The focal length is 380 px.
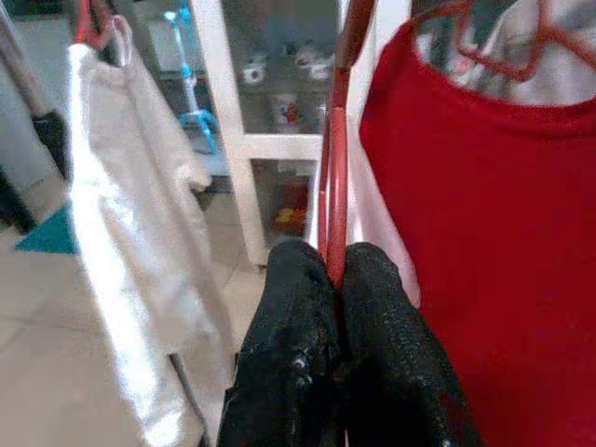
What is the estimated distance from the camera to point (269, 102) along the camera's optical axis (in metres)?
0.901

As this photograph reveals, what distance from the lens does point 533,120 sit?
0.721 feet

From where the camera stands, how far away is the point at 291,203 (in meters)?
1.103

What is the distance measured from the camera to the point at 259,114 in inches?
35.53

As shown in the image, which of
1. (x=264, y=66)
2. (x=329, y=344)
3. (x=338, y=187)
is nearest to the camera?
(x=329, y=344)

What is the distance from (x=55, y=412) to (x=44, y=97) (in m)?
0.788

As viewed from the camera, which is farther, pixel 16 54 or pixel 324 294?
pixel 16 54

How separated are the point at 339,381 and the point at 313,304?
0.044 ft

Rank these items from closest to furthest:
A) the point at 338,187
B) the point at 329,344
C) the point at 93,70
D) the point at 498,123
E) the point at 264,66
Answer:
the point at 329,344 → the point at 338,187 → the point at 498,123 → the point at 93,70 → the point at 264,66

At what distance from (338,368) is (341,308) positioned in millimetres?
16

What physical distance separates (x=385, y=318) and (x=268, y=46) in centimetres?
86.0

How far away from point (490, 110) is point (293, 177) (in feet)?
2.594

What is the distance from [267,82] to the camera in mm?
876

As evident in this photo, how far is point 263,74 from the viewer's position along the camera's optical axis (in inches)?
33.60

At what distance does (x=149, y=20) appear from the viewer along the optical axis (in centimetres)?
111.3

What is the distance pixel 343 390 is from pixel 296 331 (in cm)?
1.2

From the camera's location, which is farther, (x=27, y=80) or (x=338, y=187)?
(x=27, y=80)

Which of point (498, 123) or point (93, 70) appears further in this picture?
point (93, 70)

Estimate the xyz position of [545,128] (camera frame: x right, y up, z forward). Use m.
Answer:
(0.143, 0.051, 0.215)

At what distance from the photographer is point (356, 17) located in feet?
0.306

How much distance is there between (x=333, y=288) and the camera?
8.2 centimetres

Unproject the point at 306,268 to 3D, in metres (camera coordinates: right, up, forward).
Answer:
(0.002, -0.011, 0.078)

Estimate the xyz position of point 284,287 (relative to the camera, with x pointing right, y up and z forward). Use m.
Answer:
(-0.003, -0.013, 0.071)
